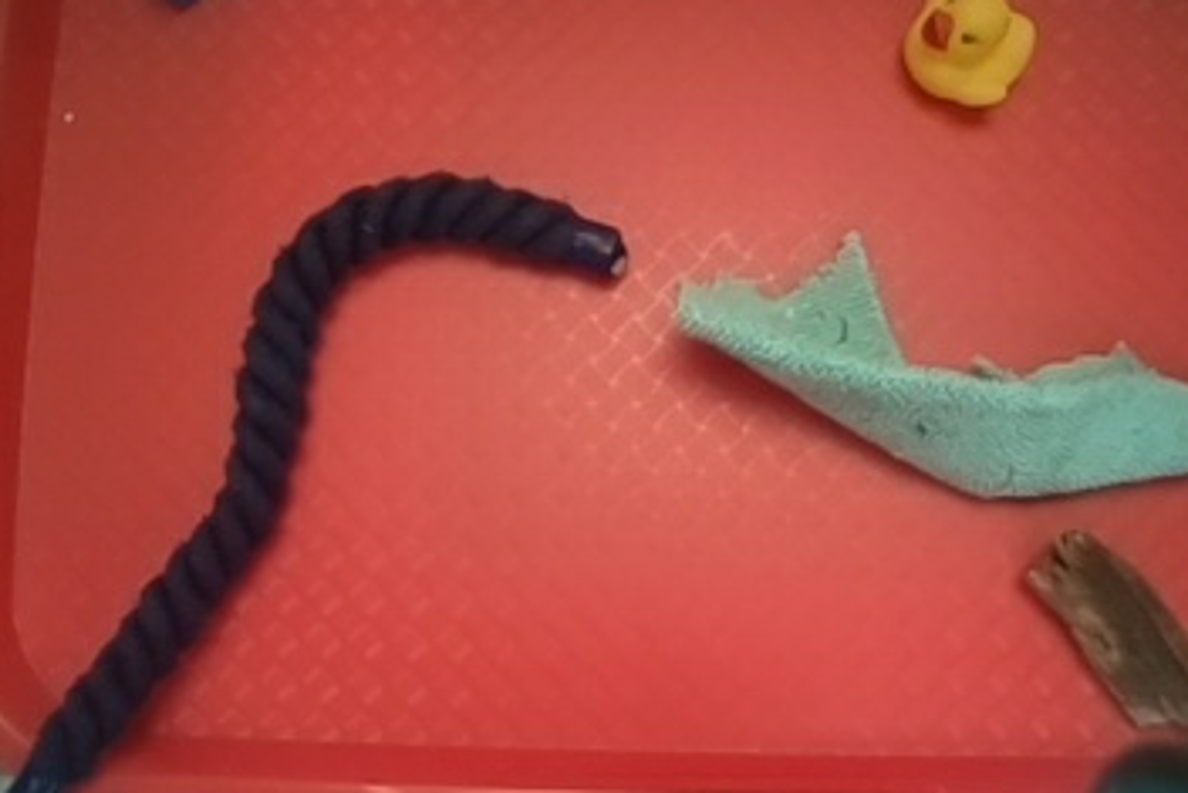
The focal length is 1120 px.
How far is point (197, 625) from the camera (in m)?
0.28
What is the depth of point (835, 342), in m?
0.29
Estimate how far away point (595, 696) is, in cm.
29.3
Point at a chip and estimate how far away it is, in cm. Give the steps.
Location: (1122, 632)
Opposite edges: (1091, 669), (1169, 610)
Size in pixels = √((1169 − 1091)² + (669 − 610)²) = 98 px
Physical size ≈ 2.6 cm
Depth = focal length × physical size / size in pixels = 1120 × 2.6 / 98 = 29.7 cm
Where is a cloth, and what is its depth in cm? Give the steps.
Location: (1004, 403)
Opposite edges: (714, 280), (1180, 478)
Size in pixels = √((1180 − 714)² + (478 − 280)²) = 506 px
Physical size ≈ 13.4 cm
Depth = focal length × physical size / size in pixels = 1120 × 13.4 / 506 = 29.7 cm
